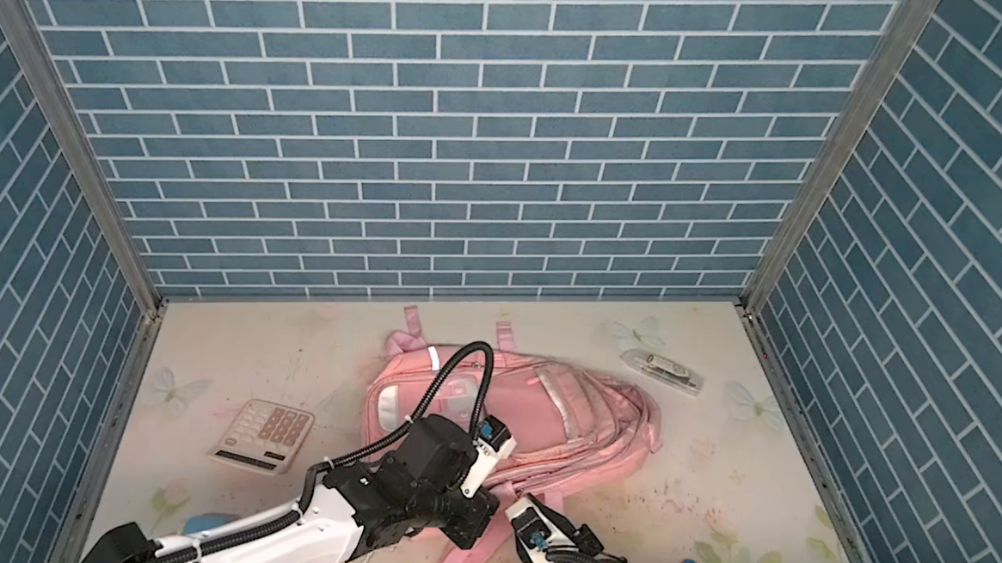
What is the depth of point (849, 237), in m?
1.001
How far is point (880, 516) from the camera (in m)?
0.943
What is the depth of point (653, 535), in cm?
93.3
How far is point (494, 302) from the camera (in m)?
1.250
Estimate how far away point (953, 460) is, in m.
0.800
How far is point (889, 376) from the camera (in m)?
0.914
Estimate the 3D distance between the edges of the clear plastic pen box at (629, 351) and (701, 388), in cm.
13.6
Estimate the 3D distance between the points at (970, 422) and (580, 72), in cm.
68.0
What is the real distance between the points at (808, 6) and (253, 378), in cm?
100.8
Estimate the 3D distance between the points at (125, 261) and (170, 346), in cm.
18.0
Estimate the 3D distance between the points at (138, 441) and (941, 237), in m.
1.190
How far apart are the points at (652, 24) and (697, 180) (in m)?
0.292
